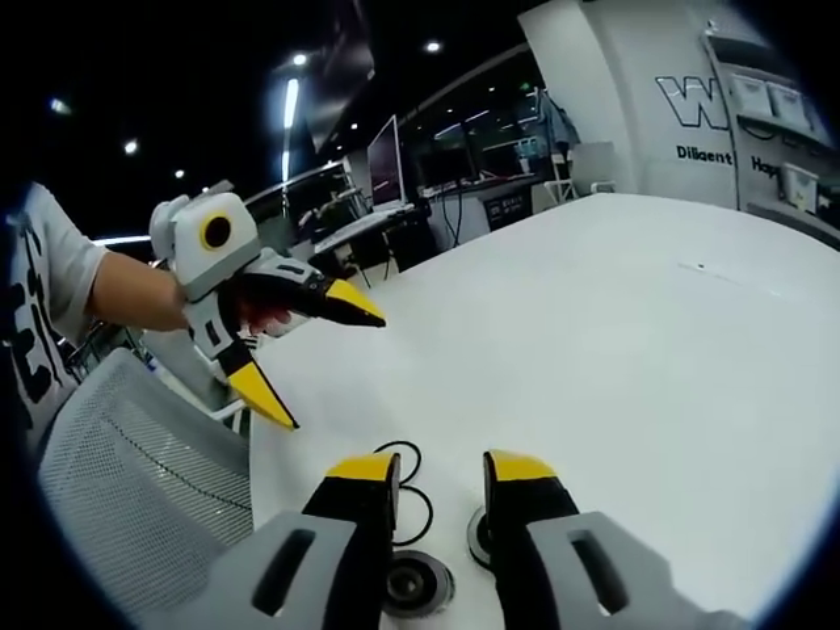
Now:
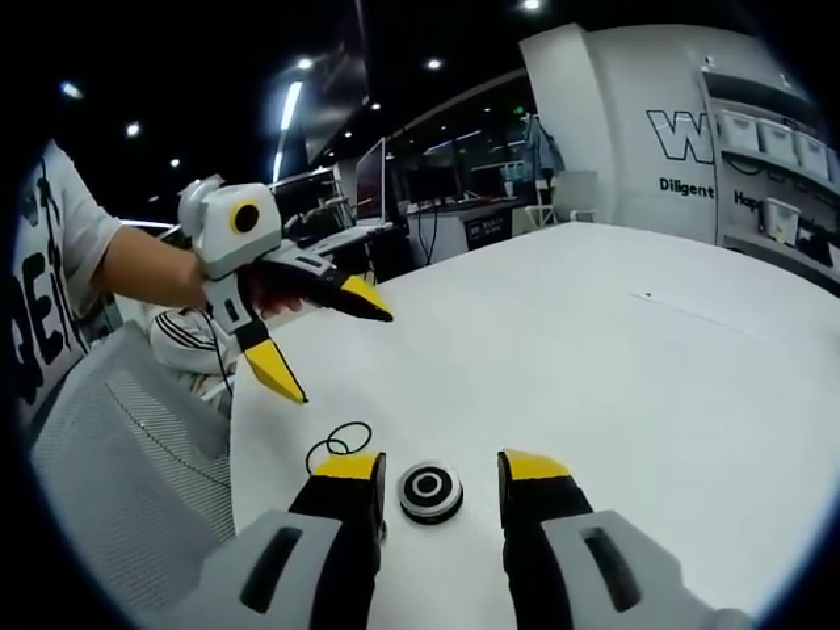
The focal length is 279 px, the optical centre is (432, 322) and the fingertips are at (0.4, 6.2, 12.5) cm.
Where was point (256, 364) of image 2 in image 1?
[240, 391]
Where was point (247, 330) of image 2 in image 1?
[229, 353]
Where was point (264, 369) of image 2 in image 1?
[248, 396]
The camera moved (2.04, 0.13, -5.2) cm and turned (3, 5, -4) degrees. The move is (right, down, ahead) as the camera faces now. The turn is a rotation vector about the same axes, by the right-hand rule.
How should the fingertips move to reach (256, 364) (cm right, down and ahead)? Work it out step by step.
Same point in image 1: (240, 391)
Lens distortion: too large to triangulate
Estimated depth ≈ 14.6 cm
Right of the camera ≈ -10.9 cm
Down from the camera ≈ 2.6 cm
From the fingertips = (right, down, depth) − fingertips = (-10.9, 2.6, 14.6) − (0.4, 6.2, 12.5) = (-11.3, -3.6, 2.1) cm
Would closing now pinch that exact spot? no
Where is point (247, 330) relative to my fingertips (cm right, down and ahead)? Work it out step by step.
Same point in image 1: (229, 353)
Lens distortion: too large to triangulate
Estimated depth ≈ 15.9 cm
Right of the camera ≈ -12.6 cm
Down from the camera ≈ 0.5 cm
From the fingertips = (right, down, depth) − fingertips = (-12.6, 0.5, 15.9) − (0.4, 6.2, 12.5) = (-13.0, -5.7, 3.4) cm
Would closing now pinch that exact spot? no
